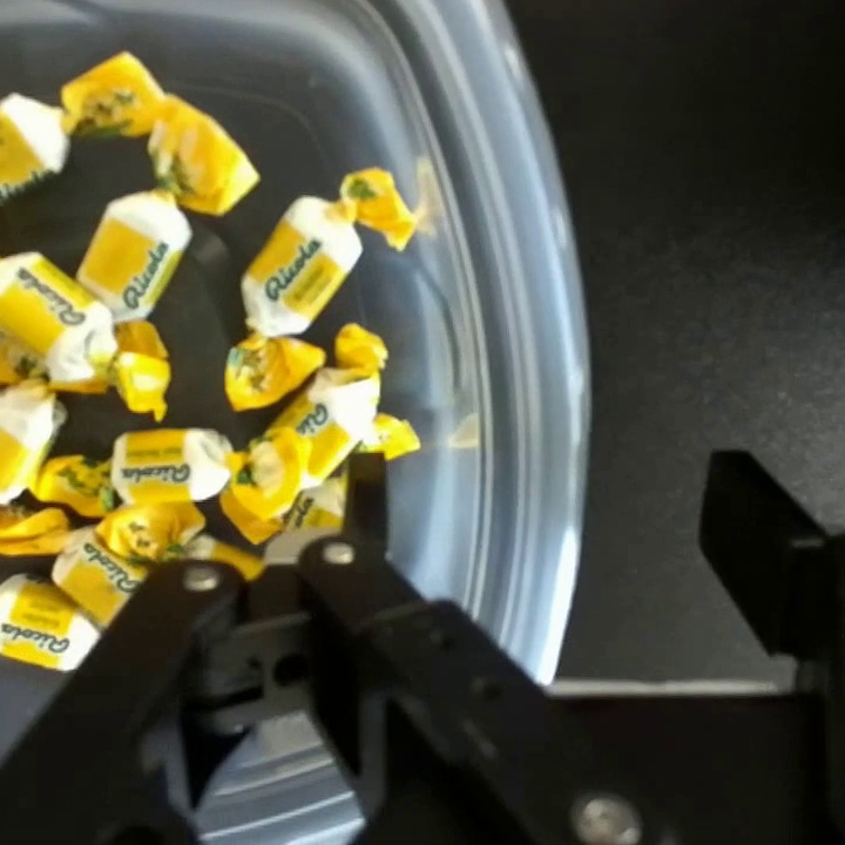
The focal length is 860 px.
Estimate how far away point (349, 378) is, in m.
0.182
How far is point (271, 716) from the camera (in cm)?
11.9
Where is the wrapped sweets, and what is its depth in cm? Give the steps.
Pixel: (41, 312)
Edges: (46, 371), (93, 297)
Size in pixels = √((93 − 46)² + (371 − 297)²) = 88 px
Actual size ≈ 1.7 cm
Depth = focal length × actual size ÷ size in pixels = 860 × 1.7 ÷ 88 = 16.6 cm
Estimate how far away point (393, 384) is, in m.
0.186
